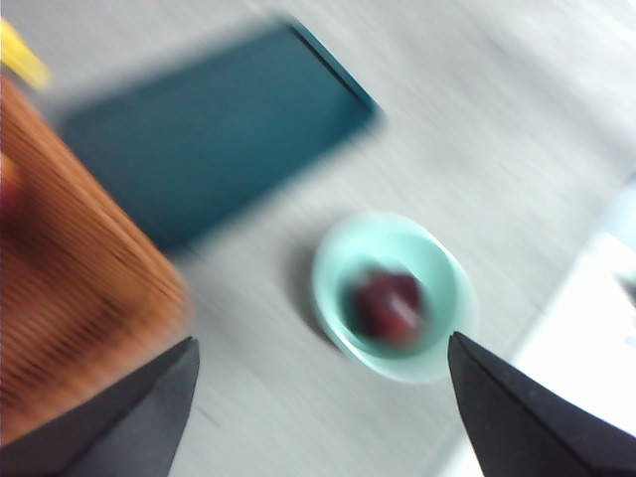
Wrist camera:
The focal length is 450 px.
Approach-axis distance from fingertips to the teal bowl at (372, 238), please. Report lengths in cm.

About 28.1 cm along the axis.

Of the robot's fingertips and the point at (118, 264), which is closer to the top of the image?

The point at (118, 264) is closer to the top edge than the robot's fingertips.

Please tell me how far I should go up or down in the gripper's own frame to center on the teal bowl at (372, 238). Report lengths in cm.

It's 7.3 cm down in the gripper's frame.

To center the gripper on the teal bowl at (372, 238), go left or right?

I'd say right.

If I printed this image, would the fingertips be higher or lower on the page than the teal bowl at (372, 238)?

The fingertips are lower in the image.

